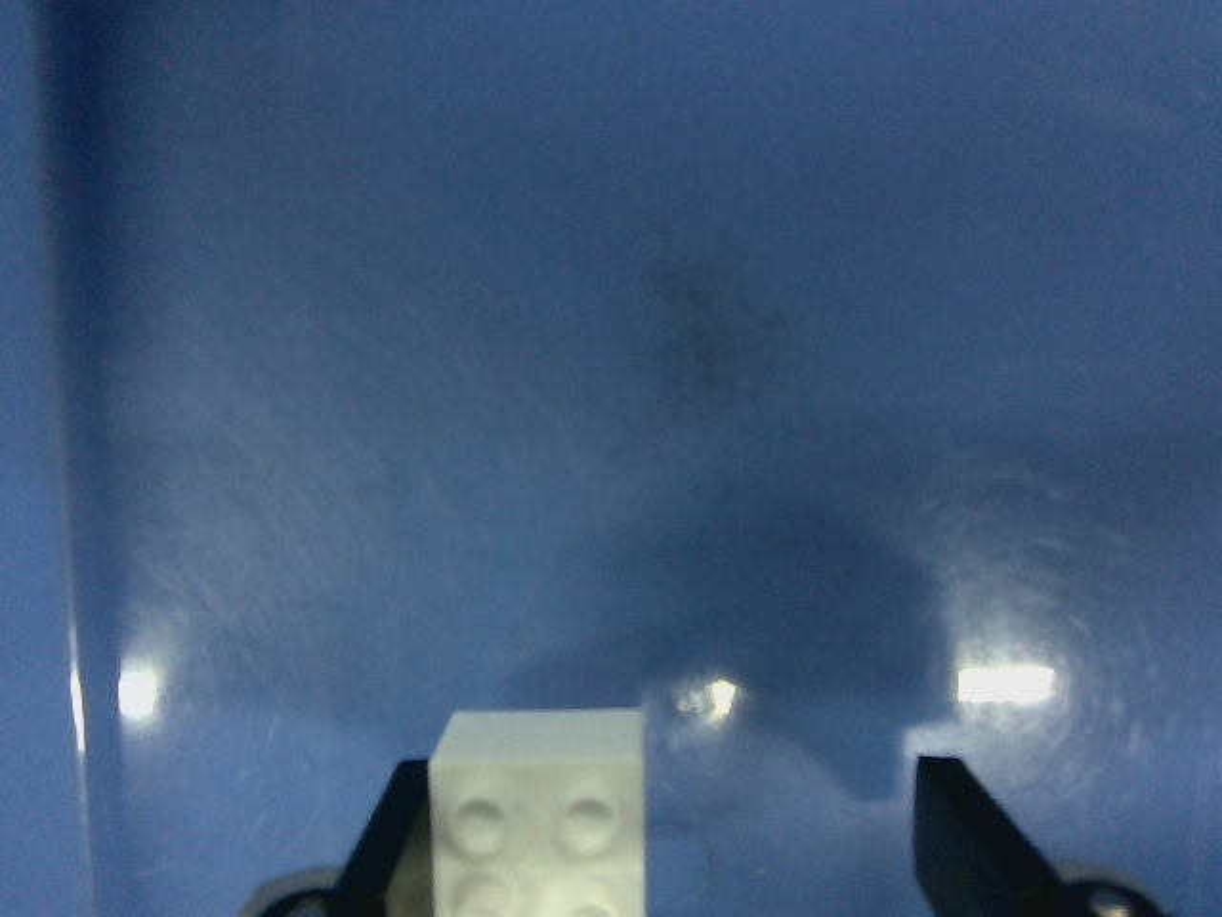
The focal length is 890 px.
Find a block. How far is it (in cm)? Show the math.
Pixel: (537, 791)
Edges: (432, 812), (644, 812)
Size in the image = 644 - 432 = 212 px
Real size ≈ 3.2 cm
Depth = focal length × real size / size in the image = 890 × 3.2 / 212 = 13.4 cm
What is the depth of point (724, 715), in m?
0.160
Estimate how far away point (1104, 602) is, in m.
0.155
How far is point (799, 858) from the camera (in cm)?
16.3
